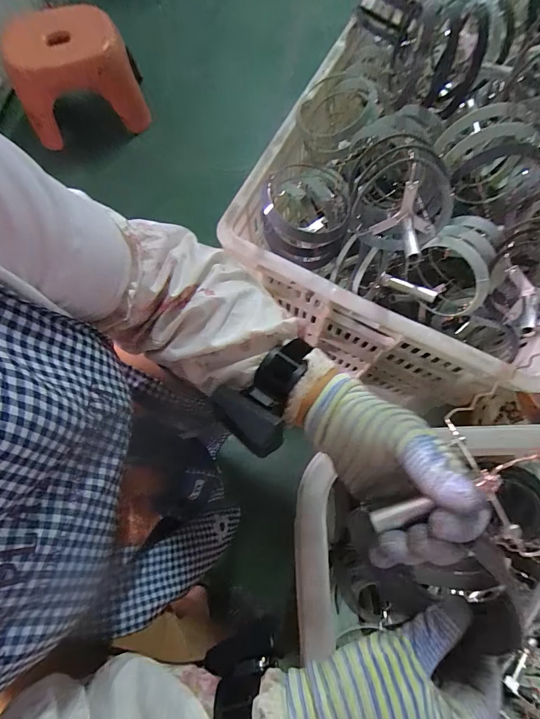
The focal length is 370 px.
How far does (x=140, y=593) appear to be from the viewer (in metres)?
0.409

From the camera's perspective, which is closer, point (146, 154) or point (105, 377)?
point (105, 377)

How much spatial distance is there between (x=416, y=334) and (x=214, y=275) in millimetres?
268

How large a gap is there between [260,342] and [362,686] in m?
0.257

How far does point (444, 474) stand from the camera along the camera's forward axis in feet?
0.733

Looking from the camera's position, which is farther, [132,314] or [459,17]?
[459,17]

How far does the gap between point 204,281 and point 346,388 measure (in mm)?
155

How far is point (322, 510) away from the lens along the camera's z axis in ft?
1.361

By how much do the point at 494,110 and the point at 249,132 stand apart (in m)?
1.312

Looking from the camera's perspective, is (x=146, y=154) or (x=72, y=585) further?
(x=146, y=154)

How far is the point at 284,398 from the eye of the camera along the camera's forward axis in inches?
12.49

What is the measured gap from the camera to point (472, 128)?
43.2cm

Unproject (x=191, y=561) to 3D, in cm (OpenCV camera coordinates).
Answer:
(-10.0, 25.9, 47.4)

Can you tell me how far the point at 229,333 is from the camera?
12.36 inches

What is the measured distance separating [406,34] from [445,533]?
615mm

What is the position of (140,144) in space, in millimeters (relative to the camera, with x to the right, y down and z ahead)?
(-345, -572, 980)

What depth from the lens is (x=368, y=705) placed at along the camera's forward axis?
0.246 meters

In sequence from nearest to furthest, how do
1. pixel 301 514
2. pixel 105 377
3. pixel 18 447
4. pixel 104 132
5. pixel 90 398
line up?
pixel 18 447 → pixel 90 398 → pixel 105 377 → pixel 301 514 → pixel 104 132

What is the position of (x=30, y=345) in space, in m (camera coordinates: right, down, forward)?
(-0.157, -0.009, 0.242)

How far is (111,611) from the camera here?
0.384 m

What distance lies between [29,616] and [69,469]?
0.088 m

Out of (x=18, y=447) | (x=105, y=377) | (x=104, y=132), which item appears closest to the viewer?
(x=18, y=447)

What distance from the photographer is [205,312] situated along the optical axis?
1.043 ft
